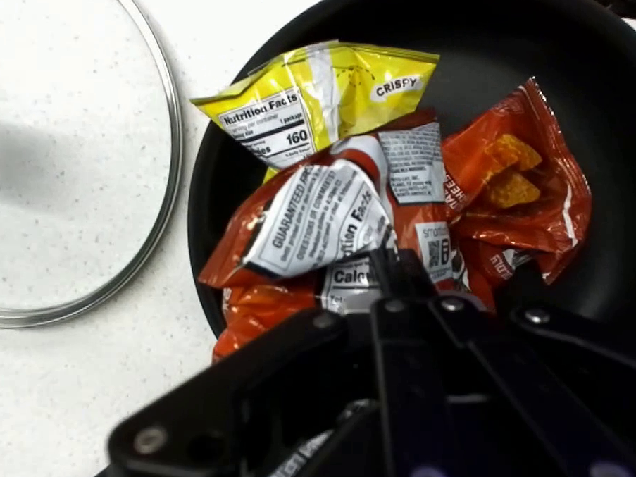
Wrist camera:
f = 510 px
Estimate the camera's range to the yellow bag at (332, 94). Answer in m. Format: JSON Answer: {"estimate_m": 0.254}
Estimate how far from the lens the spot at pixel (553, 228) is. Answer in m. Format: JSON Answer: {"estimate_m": 0.288}
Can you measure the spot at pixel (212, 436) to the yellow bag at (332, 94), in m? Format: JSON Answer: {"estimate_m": 0.200}
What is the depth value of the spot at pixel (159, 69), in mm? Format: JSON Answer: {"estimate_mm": 336}
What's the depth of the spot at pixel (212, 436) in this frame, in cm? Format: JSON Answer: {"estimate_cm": 8.5}
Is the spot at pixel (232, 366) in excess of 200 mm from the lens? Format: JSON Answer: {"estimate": false}
